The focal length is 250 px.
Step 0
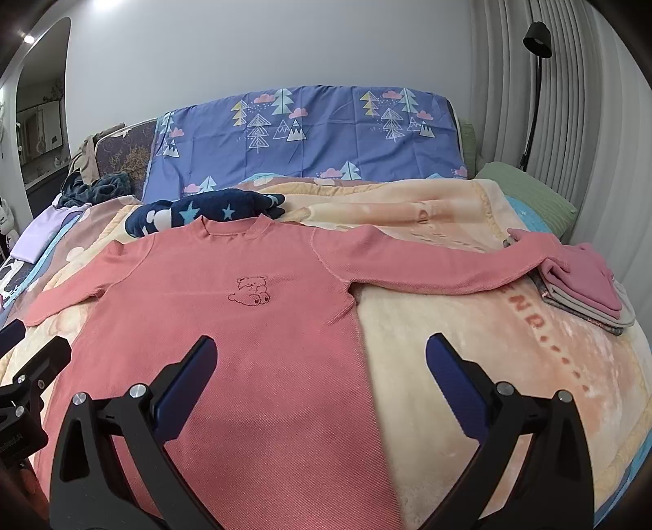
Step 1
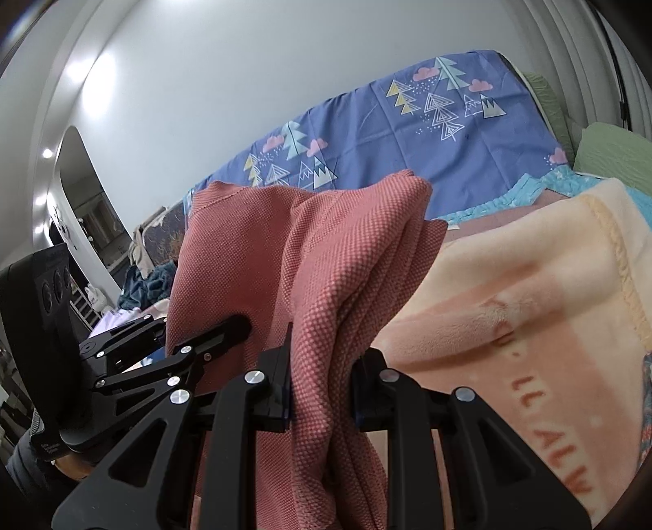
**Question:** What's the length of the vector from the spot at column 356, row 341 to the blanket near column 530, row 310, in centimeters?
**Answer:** It's about 25.7 centimetres.

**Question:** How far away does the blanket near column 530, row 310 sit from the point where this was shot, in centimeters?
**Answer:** 21.1 centimetres.

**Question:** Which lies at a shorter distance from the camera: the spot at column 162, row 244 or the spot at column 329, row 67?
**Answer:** Going with the spot at column 329, row 67.

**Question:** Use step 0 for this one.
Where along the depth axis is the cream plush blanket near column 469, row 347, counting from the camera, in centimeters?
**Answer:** Around 21.3 centimetres.

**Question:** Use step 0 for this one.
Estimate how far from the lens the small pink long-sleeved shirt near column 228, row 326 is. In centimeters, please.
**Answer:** I'd estimate 25.5 centimetres.

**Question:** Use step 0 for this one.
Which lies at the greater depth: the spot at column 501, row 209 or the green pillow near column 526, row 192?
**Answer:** The green pillow near column 526, row 192, it's more distant.

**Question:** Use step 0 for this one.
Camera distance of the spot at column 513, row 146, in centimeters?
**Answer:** 88.8 centimetres or so.

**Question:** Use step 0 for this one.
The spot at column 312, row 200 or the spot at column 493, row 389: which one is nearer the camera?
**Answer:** The spot at column 493, row 389, by the look of it.

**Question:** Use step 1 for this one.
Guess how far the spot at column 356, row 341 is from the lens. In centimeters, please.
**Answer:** The depth is 9.1 centimetres.

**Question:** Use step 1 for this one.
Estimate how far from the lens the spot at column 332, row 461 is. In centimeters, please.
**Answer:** About 7.6 centimetres.

